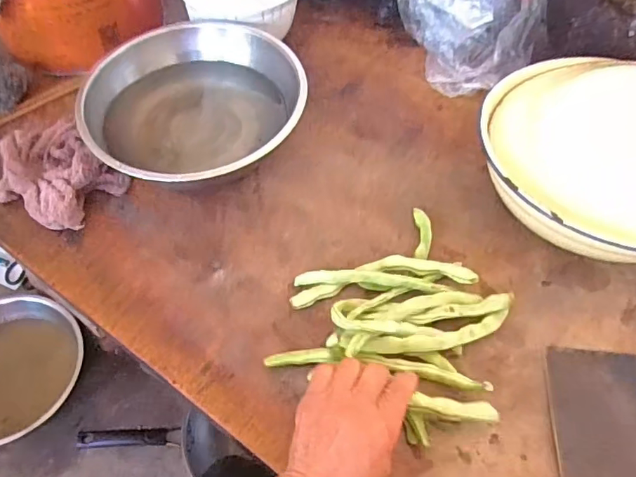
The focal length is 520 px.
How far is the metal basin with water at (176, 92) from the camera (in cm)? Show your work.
Edge pixels: (75, 103), (306, 101)
True size ≈ 25.7 cm
Size in the image = √((306 - 75)² + (103 - 101)²) = 231 px
Distance = focal length · true size / size in the image = 520 · 25.7 / 231 = 57.9 cm
